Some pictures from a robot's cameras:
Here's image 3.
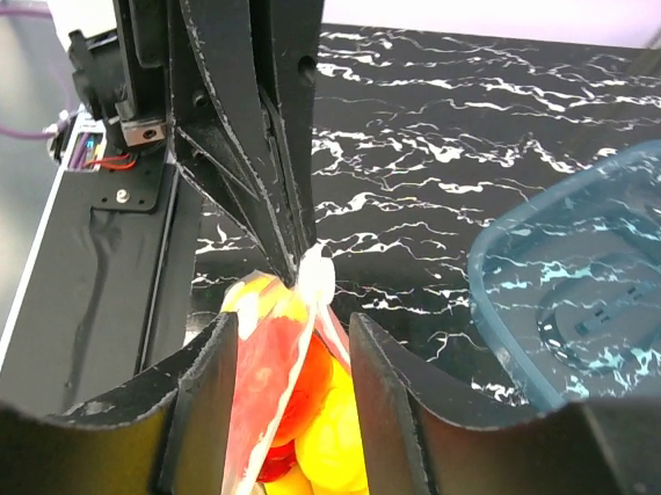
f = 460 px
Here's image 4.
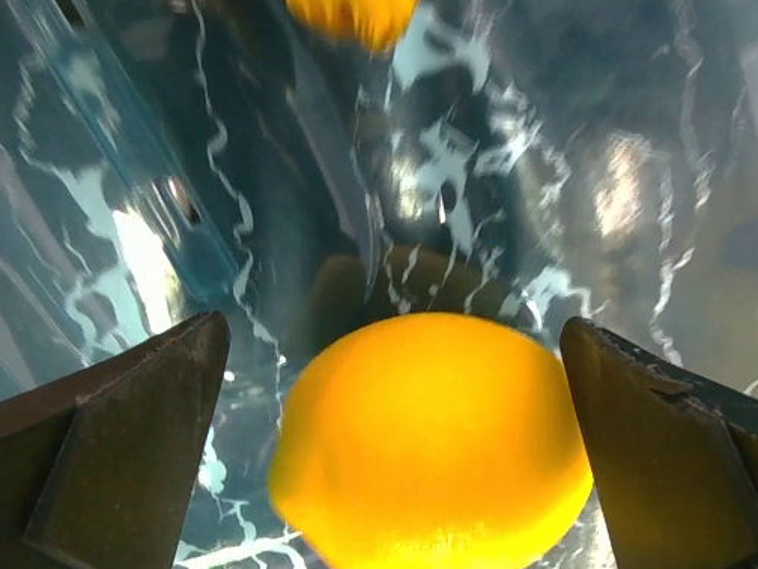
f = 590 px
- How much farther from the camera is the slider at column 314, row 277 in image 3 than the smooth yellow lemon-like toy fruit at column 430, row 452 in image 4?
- 3.3 cm.
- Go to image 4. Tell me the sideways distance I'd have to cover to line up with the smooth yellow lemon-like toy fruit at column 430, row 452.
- 0.8 cm to the right.
